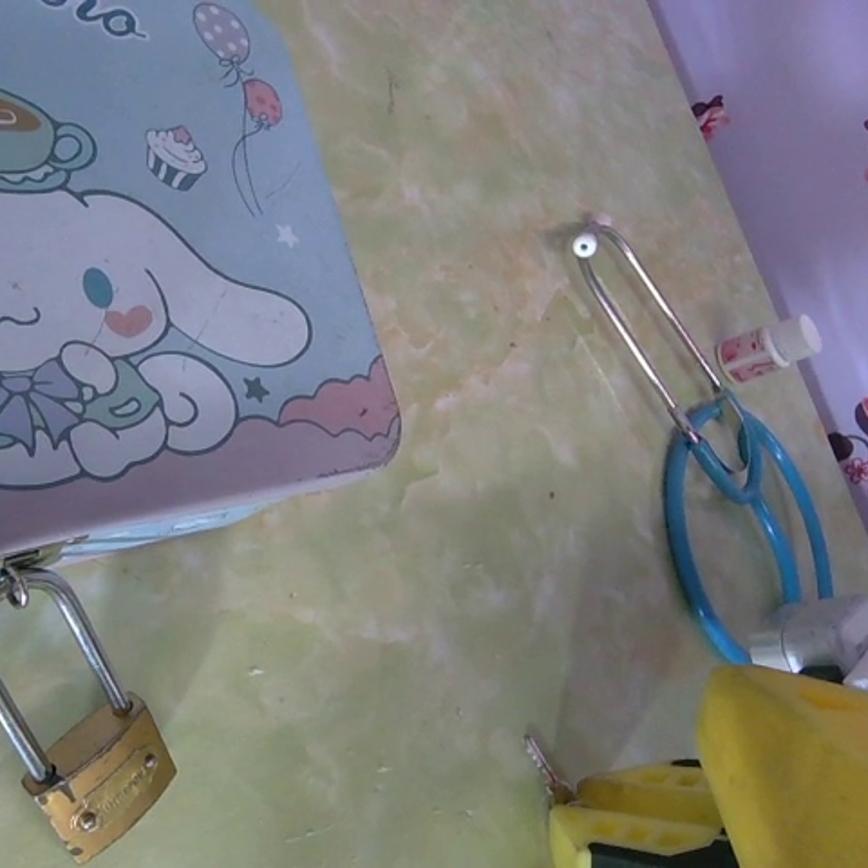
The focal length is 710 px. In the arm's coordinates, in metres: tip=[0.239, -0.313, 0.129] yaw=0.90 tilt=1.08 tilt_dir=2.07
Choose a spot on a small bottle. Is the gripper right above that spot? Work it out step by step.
Small bottle: at (769, 344)
Spot straight below the gripper: (107, 695)
Gap right in the picture ≈ 0.369 m
Gap up in the picture ≈ 0.223 m
Picture right, in the arm's axes = (cos(yaw), sin(yaw)) = (cos(0.90), sin(0.90)) = (0.622, 0.783)
Picture up, in the arm's axes = (-sin(yaw), cos(yaw)) = (-0.783, 0.622)
Move = gap right × picture right + gap up × picture up = 0.369 × (0.622, 0.783) + 0.223 × (-0.783, 0.622) = (0.055, 0.428) m
Target = tip + move = (0.239, -0.313) + (0.055, 0.428) = (0.294, 0.115) m
Length of the move = √(0.055² + 0.428²) = 0.432 m
Lined up (within 0.02 m)? 0.432 ≥ 0.02, so no
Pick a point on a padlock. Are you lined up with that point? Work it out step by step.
Padlock: at (100, 778)
Spot straight below the gripper: (107, 695)
Gap right in the picture ≈ 0.001 m
Gap up in the picture ≈ -0.018 m
Picture right, in the arm's axes = (cos(yaw), sin(yaw)) = (cos(0.90), sin(0.90)) = (0.622, 0.783)
Picture up, in the arm's axes = (-sin(yaw), cos(yaw)) = (-0.783, 0.622)
Move = gap right × picture right + gap up × picture up = 0.001 × (0.622, 0.783) + (-0.018) × (-0.783, 0.622) = (0.015, -0.010) m
Target = tip + move = (0.239, -0.313) + (0.015, -0.010) = (0.254, -0.323) m
Length of the move = √(0.015² + (-0.010)²) = 0.018 m
Lined up (within 0.02 m)? 0.018 < 0.02, so yes
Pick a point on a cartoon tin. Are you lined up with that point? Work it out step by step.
Cartoon tin: at (28, 308)
Spot straight below the gripper: (107, 695)
Gap right in the picture ≈ -0.043 m
Gap up in the picture ≈ 0.059 m
Picture right, in the arm's axes = (cos(yaw), sin(yaw)) = (cos(0.90), sin(0.90)) = (0.622, 0.783)
Picture up, in the arm's axes = (-sin(yaw), cos(yaw)) = (-0.783, 0.622)
Move = gap right × picture right + gap up × picture up = -0.043 × (0.622, 0.783) + 0.059 × (-0.783, 0.622) = (-0.073, 0.003) m
Target = tip + move = (0.239, -0.313) + (-0.073, 0.003) = (0.166, -0.310) m
Length of the move = √((-0.073)² + 0.003²) = 0.073 m
Lined up (within 0.02 m)? 0.073 ≥ 0.02, so no
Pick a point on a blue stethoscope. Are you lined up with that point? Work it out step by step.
Blue stethoscope: at (747, 480)
Spot straight below the gripper: (107, 695)
Gap right in the picture ≈ 0.355 m
Gap up in the picture ≈ 0.138 m
Picture right, in the arm's axes = (cos(yaw), sin(yaw)) = (cos(0.90), sin(0.90)) = (0.622, 0.783)
Picture up, in the arm's axes = (-sin(yaw), cos(yaw)) = (-0.783, 0.622)
Move = gap right × picture right + gap up × picture up = 0.355 × (0.622, 0.783) + 0.138 × (-0.783, 0.622) = (0.113, 0.364) m
Target = tip + move = (0.239, -0.313) + (0.113, 0.364) = (0.352, 0.051) m
Length of the move = √(0.113² + 0.364²) = 0.381 m
Lined up (within 0.02 m)? 0.381 ≥ 0.02, so no
